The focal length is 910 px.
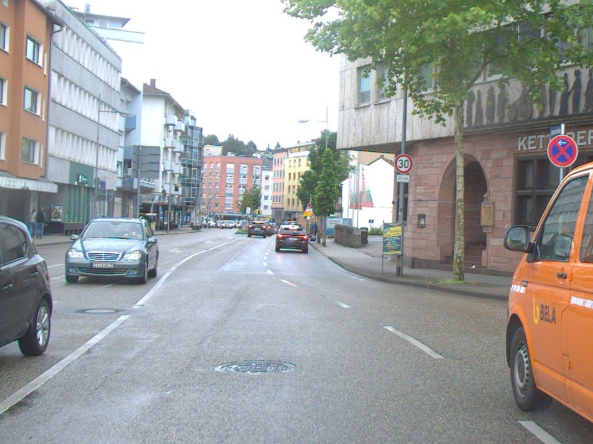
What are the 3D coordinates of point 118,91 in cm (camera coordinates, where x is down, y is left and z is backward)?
(-1100, 1554, -8177)

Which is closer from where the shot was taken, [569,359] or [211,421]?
[569,359]

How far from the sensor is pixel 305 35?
2407cm

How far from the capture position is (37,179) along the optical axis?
5552 centimetres

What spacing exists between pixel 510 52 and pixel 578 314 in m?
19.6

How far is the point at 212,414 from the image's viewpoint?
23.5 ft

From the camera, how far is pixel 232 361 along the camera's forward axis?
957 cm

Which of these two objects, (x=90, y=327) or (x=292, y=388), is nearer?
(x=292, y=388)

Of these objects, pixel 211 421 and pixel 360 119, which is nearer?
pixel 211 421

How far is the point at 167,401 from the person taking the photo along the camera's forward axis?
755cm

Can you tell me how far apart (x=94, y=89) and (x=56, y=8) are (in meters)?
12.5

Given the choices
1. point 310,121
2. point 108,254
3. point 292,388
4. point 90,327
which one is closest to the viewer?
point 292,388

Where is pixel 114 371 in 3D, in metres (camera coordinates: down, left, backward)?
(1.37, 1.74, -8.94)

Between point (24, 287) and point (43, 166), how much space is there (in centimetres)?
5123

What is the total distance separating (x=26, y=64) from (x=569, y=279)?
49.4 meters

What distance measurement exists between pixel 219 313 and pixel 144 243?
7.28 m

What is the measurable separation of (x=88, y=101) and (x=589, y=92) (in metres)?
51.9

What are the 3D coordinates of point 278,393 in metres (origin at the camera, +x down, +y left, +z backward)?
(1.41, 0.15, -7.88)

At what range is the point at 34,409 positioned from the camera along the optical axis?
23.8ft

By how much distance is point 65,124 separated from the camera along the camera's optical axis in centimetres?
6293

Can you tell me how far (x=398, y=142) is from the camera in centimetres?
3425

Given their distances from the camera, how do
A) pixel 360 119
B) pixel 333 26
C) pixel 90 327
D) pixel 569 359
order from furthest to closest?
pixel 360 119 > pixel 333 26 > pixel 90 327 > pixel 569 359

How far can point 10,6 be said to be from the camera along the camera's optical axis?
5030 centimetres
